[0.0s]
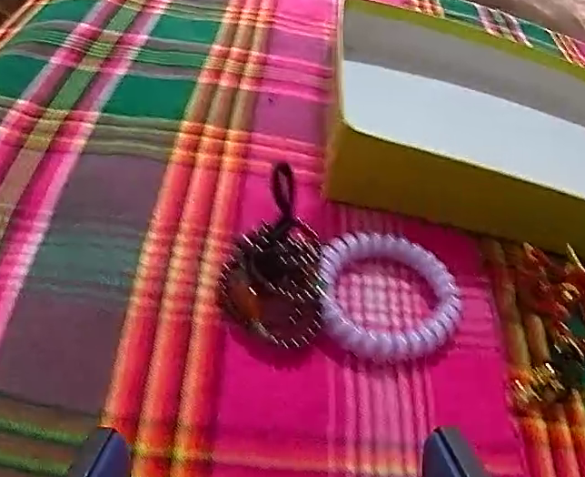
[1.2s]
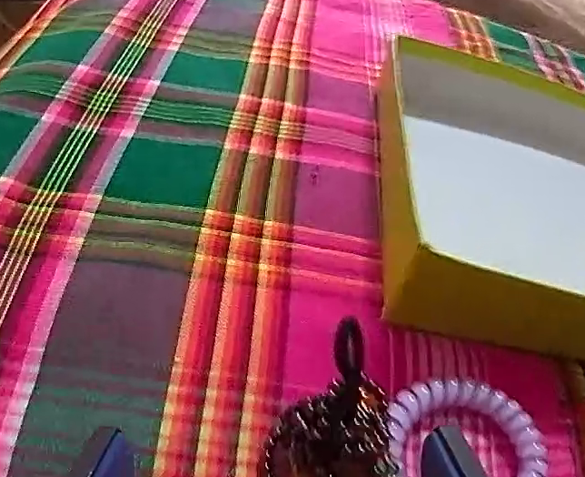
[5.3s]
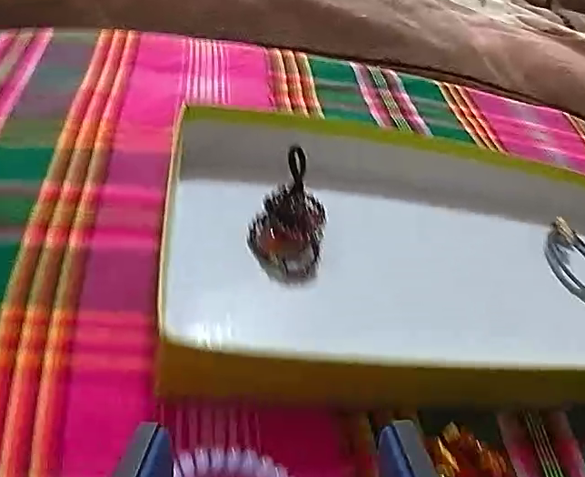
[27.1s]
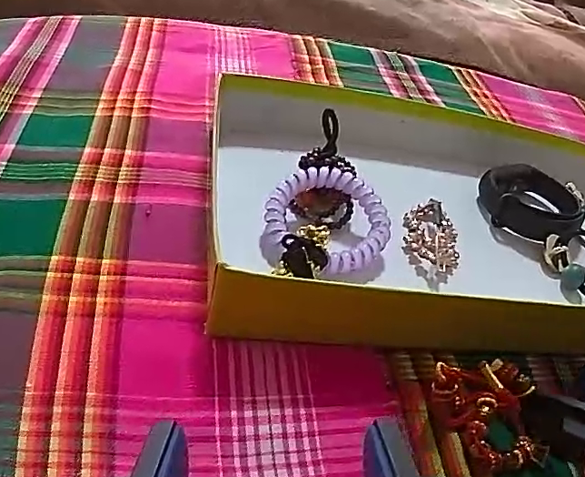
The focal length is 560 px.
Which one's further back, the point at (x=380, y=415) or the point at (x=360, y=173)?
point at (x=360, y=173)
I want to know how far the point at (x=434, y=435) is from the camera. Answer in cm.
18.3
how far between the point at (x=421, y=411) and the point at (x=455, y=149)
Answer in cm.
18.5
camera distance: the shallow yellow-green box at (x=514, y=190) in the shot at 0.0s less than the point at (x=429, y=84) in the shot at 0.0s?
yes
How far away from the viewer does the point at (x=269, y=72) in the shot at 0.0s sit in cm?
28.3
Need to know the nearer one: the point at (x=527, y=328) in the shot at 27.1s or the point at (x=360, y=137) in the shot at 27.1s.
point at (x=527, y=328) in the shot at 27.1s
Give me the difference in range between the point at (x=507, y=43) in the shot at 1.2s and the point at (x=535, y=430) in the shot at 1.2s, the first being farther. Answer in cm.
22.5
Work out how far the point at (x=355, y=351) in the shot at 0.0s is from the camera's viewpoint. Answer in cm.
17.0
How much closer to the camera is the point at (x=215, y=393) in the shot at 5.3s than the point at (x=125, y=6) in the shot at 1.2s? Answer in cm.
10.6
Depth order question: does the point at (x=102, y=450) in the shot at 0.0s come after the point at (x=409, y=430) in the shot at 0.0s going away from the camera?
no
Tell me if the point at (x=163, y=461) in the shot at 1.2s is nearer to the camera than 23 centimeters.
yes
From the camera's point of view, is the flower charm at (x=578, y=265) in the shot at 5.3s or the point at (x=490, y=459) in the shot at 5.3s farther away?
flower charm at (x=578, y=265) in the shot at 5.3s
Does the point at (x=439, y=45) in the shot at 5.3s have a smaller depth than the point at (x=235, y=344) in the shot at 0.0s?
no
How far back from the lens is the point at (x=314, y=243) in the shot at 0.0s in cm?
18.7
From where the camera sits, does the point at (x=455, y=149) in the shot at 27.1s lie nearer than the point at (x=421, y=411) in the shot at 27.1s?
no
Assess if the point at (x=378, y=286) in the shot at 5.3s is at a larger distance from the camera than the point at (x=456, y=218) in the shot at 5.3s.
no
